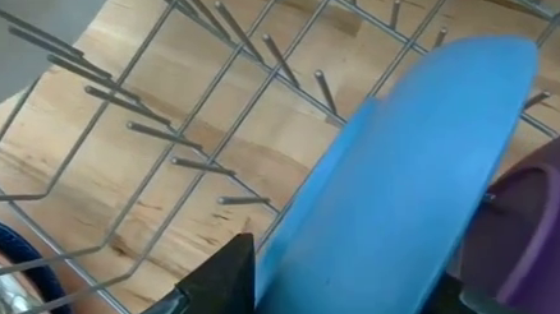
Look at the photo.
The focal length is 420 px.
Query: What distance is there between the spot at pixel <132, 14> and the blue plate @ <376, 231>? No need to be exact. Use a full sentence.
Result: The Euclidean distance from the spot at pixel <132, 14> to the blue plate @ <376, 231> measures 355 millimetres.
Query: depth of the blue plate @ <376, 231>
No need to be exact. Use a full sentence.
Result: The image puts the blue plate @ <376, 231> at a depth of 88 millimetres.
Query: the depth at the spot at pixel <50, 209>? No need to be exact. Use a full sentence.
Result: The image puts the spot at pixel <50, 209> at a depth of 377 millimetres.
Query: Would the spot at pixel <546, 220> be farther from the viewpoint than the spot at pixel <150, 222>?
Result: no
Query: Between the spot at pixel <132, 14> and the spot at pixel <45, 55>, what's closest to the camera? Use a full sentence.
Result: Looking at the spot at pixel <132, 14> and the spot at pixel <45, 55>, what sits nearer the lens is the spot at pixel <45, 55>.
